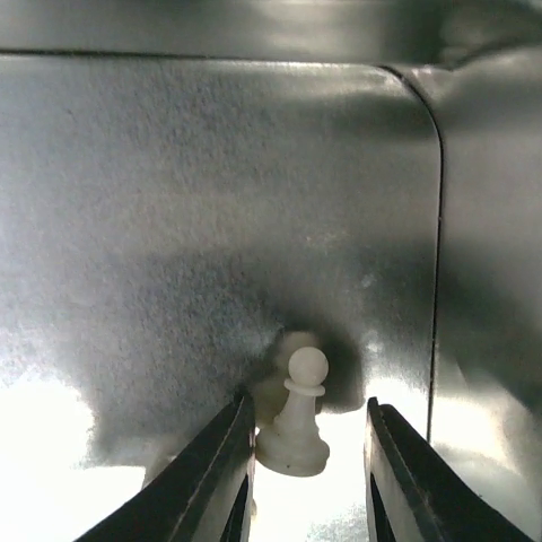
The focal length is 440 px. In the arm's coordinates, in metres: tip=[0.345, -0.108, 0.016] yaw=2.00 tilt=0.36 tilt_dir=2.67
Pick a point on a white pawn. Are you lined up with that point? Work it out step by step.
White pawn: pixel (290, 446)
Going straight down, the gripper lands at: (311, 427)
Offset right in the picture ~ -0.005 m
Offset up in the picture ~ -0.003 m
Picture right, in the arm's axes = (cos(yaw), sin(yaw)) = (cos(2.00), sin(2.00)) = (-0.416, 0.909)
Picture up, in the arm's axes = (-sin(yaw), cos(yaw)) = (-0.909, -0.416)
Move = offset right * picture right + offset up * picture up = -0.005 * (-0.416, 0.909) + (-0.003) * (-0.909, -0.416) = (0.005, -0.003) m
New position = tip + move = (0.345, -0.108) + (0.005, -0.003) = (0.350, -0.111) m
Length of the move = sqrt(0.005**2 + (-0.003)**2) = 0.006 m
Lined up (within 0.02 m)? 0.006 < 0.02, so yes
